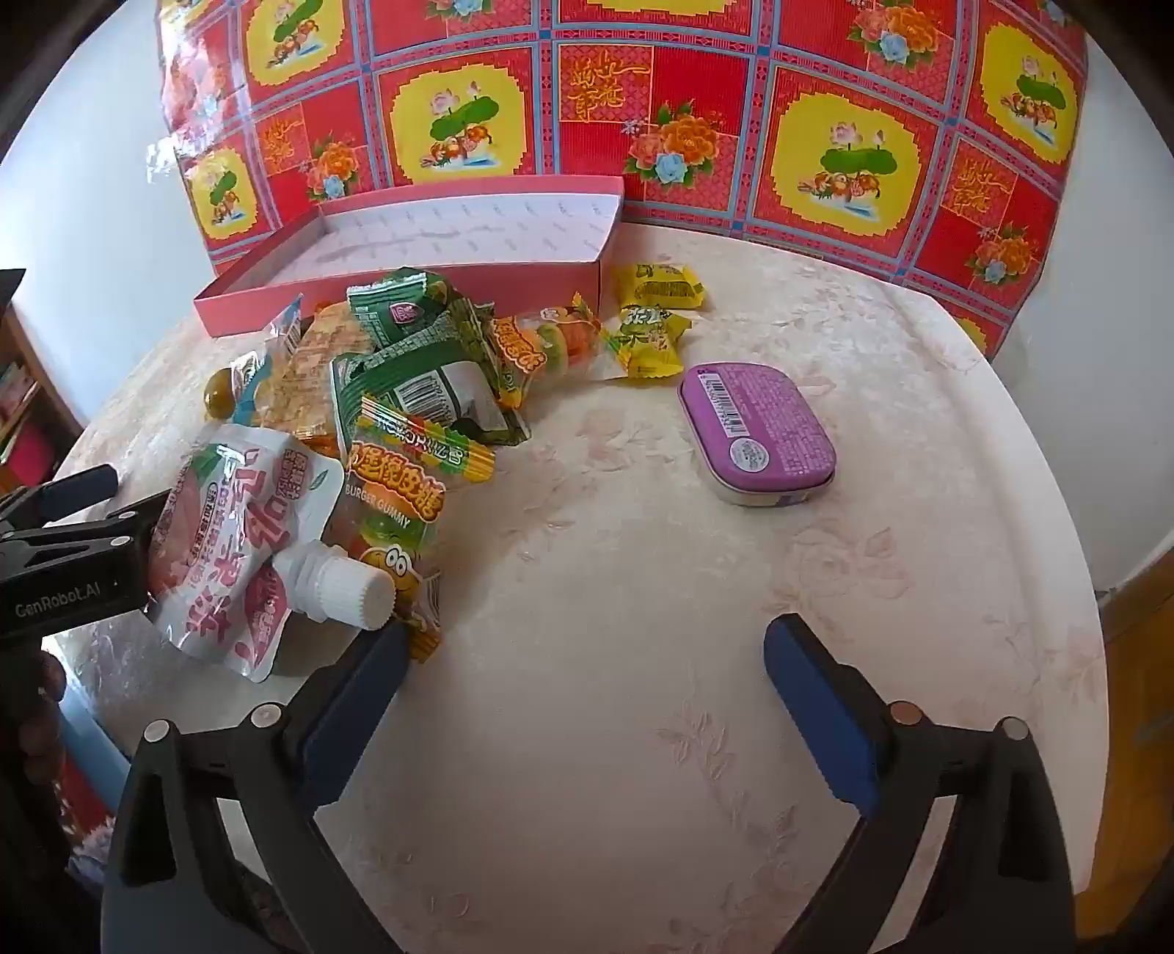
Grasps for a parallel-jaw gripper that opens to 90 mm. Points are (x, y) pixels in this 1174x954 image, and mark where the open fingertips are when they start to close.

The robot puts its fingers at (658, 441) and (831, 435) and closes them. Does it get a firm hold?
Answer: Yes

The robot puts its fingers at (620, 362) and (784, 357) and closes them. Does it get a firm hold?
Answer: No

